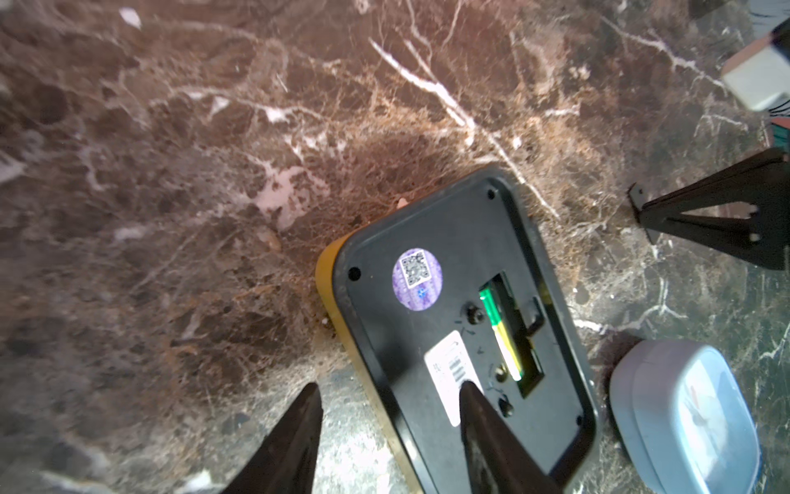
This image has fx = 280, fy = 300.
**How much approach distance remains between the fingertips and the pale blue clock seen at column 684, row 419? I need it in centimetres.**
4.7

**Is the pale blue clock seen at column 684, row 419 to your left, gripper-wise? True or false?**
false

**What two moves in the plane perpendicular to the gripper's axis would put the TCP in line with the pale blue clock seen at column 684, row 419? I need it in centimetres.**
right: 19.0 and down: 8.8

